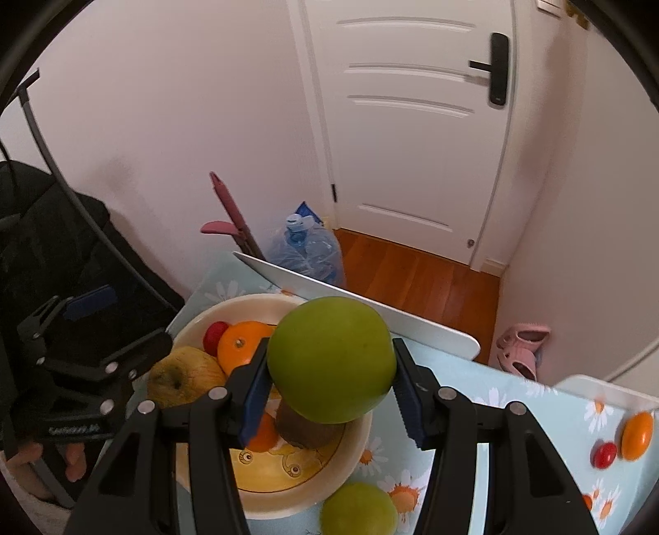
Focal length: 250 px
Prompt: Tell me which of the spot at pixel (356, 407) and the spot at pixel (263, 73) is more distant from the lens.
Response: the spot at pixel (263, 73)

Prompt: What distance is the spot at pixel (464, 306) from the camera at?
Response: 1.052 meters

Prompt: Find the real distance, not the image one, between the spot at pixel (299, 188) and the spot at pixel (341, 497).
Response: 1.124 meters

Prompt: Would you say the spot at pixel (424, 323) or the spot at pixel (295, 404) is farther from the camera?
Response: the spot at pixel (424, 323)

